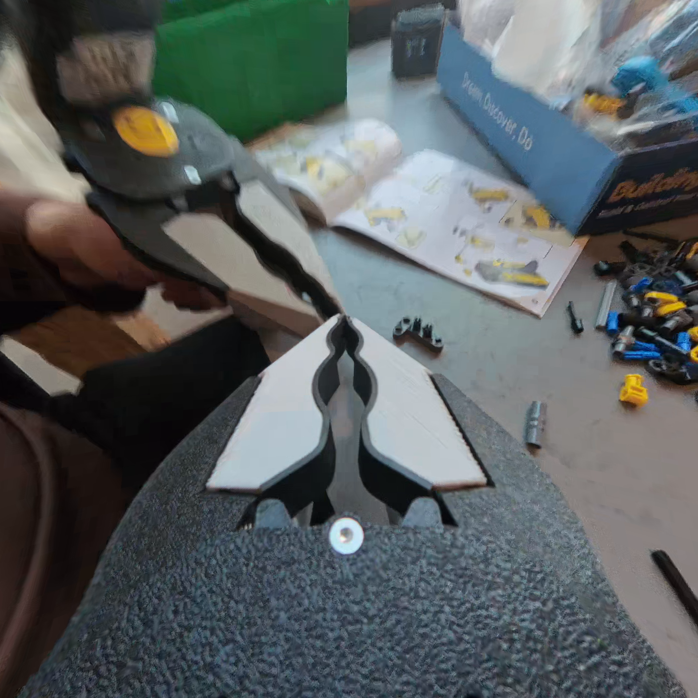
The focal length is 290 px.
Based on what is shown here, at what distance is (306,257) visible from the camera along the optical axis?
0.162 meters

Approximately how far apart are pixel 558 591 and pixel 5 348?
1.765m

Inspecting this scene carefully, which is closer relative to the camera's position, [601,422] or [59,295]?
[601,422]

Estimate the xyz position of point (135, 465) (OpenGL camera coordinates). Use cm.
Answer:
(-19.5, -10.7, -26.8)

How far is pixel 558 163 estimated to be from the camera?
0.216m

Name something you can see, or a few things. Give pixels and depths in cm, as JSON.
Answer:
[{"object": "blue box", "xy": [529, 151], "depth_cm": 24.3}, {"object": "black axle", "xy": [676, 589], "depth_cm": 11.2}]

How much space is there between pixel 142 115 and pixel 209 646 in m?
0.209

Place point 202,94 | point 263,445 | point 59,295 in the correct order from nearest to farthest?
point 263,445 < point 59,295 < point 202,94

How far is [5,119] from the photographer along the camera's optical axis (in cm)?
272.3

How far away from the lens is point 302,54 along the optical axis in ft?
1.079

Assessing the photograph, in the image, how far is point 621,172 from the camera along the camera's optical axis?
0.582 ft

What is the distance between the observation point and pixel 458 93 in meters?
0.333

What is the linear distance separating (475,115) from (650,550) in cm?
37.9

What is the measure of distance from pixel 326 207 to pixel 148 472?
0.284 meters

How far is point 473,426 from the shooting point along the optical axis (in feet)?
0.256

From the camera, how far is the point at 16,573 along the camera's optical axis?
0.515 ft

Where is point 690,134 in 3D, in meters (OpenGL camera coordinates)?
(0.254, 0.159, -0.218)

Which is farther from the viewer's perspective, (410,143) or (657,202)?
(410,143)
